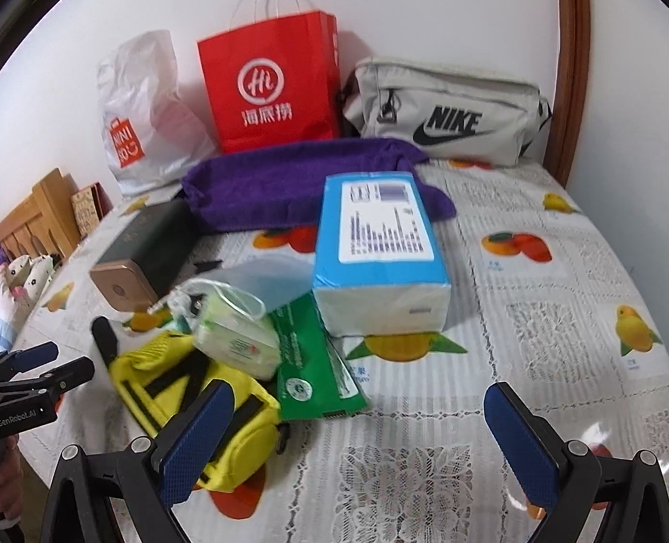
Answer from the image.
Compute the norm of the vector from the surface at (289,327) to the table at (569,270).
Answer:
29 cm
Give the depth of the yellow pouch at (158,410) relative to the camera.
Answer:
13 cm
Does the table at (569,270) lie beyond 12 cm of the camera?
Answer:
Yes
